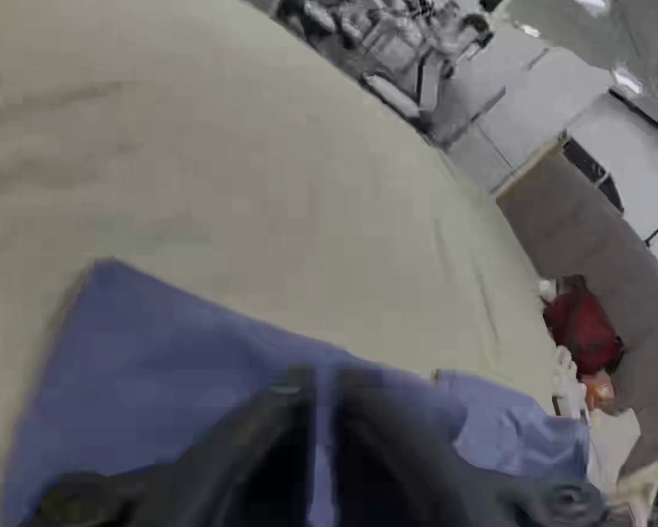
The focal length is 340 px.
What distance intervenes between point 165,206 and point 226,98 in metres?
0.208

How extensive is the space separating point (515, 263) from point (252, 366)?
2.797 feet

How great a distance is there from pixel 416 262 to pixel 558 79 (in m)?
3.171

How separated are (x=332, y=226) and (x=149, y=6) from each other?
45.1 centimetres

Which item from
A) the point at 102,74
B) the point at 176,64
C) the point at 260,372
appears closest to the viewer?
the point at 260,372

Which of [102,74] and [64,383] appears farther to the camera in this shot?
[102,74]

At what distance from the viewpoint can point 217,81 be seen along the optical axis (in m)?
0.361

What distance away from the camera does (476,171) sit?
2865 millimetres

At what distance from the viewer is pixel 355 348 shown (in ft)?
0.840

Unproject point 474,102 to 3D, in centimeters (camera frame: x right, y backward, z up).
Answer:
(161.0, -315.1, 170.8)

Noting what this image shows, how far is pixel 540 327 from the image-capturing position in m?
0.663

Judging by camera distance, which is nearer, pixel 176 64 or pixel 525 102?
pixel 176 64

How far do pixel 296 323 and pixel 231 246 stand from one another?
71 mm

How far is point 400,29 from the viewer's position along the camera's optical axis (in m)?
2.947

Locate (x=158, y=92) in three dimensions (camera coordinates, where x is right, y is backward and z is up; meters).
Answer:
(-0.167, -0.269, 0.161)

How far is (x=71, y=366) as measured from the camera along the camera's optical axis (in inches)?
4.59

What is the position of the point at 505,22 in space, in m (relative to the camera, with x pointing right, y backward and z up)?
(2.256, -3.074, 2.924)

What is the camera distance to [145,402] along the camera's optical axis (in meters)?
0.132

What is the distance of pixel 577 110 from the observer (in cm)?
203.9

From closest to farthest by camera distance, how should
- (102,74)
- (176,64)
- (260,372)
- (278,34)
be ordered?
(260,372) → (102,74) → (176,64) → (278,34)

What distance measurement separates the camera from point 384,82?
2286mm

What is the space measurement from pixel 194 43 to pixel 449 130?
353.0 centimetres

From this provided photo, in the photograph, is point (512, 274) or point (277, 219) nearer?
point (277, 219)
